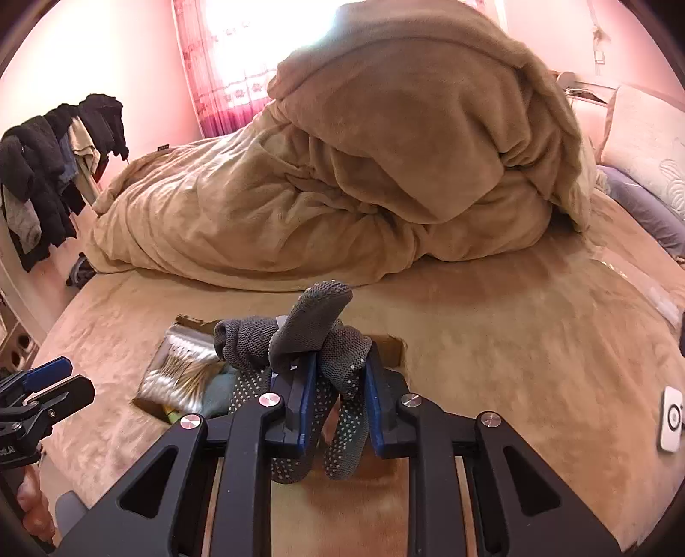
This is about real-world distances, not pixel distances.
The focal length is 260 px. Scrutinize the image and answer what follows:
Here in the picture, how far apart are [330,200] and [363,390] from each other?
0.992 feet

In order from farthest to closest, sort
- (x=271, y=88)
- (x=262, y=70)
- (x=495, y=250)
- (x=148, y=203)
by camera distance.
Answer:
(x=262, y=70) → (x=148, y=203) → (x=495, y=250) → (x=271, y=88)

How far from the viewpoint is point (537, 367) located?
0.736 ft

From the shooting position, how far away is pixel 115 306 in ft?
1.41

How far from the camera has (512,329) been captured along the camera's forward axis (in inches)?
10.76

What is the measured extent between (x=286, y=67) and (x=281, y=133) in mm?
153

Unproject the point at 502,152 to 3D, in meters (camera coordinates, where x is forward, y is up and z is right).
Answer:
(0.267, 0.168, 0.215)

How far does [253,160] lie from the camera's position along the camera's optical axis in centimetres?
32.4

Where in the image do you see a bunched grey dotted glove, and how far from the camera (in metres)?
[316, 334], 0.100 metres

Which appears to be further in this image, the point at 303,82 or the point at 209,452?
the point at 303,82

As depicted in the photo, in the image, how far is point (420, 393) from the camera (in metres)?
0.24

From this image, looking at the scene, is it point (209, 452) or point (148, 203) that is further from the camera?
point (148, 203)

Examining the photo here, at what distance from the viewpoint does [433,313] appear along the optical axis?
1.036 feet

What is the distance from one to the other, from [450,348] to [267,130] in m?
0.40

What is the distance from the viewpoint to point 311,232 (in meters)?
0.36

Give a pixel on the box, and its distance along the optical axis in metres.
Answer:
[397,344], 0.220 metres

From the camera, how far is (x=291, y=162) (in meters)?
0.34

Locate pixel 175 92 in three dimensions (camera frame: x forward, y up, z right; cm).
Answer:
(184.7, 198.1, -171.8)

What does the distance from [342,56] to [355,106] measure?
52 millimetres
